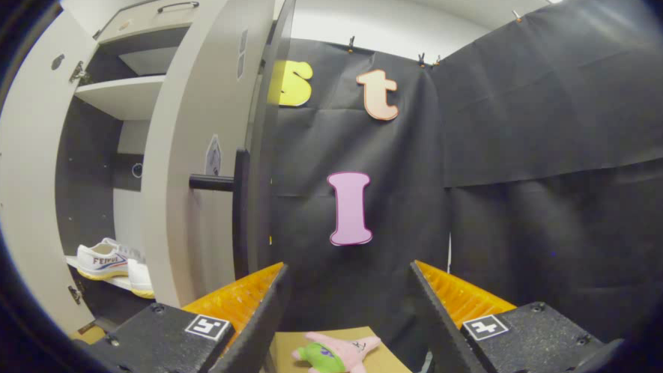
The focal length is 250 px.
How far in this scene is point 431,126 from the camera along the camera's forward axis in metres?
0.96

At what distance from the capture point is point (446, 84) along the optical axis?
2.980 ft

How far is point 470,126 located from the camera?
801 millimetres

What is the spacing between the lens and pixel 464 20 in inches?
43.42

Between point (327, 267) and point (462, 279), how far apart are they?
57.0 cm

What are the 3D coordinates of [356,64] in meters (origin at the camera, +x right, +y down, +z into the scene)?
(0.106, -0.626, 0.954)

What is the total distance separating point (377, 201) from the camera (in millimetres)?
910

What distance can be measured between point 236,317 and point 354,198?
2.640ft

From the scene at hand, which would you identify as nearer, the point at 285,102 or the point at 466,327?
the point at 466,327

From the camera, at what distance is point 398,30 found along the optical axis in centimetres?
101.4

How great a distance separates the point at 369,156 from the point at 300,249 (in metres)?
0.48

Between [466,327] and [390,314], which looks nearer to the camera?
[466,327]

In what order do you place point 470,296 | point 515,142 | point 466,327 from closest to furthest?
point 466,327
point 470,296
point 515,142

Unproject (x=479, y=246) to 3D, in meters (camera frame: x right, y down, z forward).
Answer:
(0.561, 0.270, 0.770)

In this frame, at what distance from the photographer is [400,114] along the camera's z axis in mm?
950

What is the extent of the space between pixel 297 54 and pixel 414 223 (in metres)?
0.97

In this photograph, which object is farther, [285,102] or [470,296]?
[285,102]

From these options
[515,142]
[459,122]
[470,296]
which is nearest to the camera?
[470,296]

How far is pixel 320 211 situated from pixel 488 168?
645mm

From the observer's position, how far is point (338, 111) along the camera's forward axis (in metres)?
0.91

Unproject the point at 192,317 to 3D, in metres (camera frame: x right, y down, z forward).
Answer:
(-0.059, 0.063, 0.073)

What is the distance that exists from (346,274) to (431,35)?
148.4cm

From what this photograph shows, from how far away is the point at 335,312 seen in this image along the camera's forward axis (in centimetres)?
86.3
